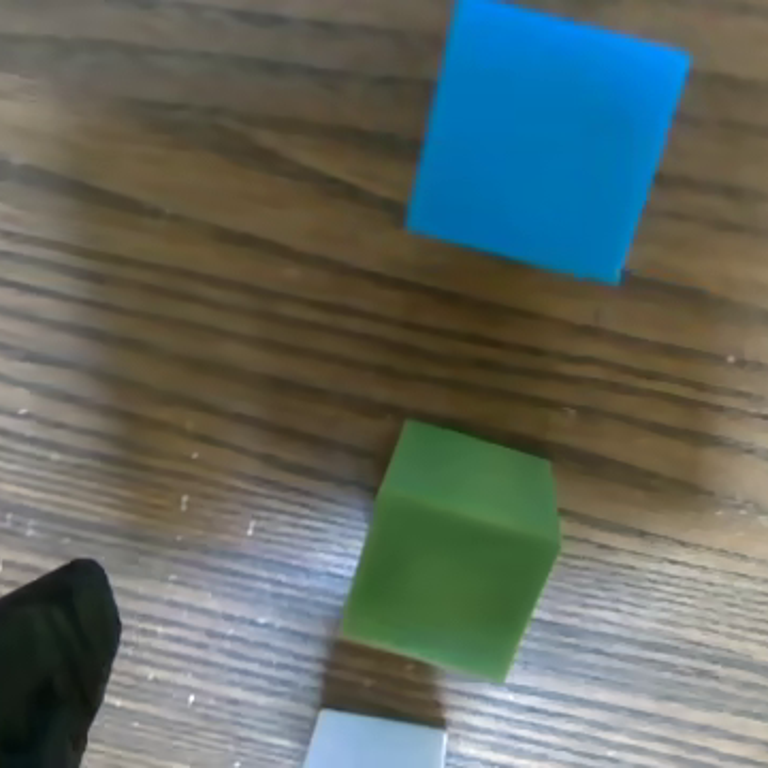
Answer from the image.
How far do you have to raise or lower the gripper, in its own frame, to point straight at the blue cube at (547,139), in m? Up by 0.06 meters.
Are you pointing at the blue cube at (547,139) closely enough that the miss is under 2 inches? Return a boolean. False
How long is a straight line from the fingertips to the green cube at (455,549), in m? 0.01 meters.
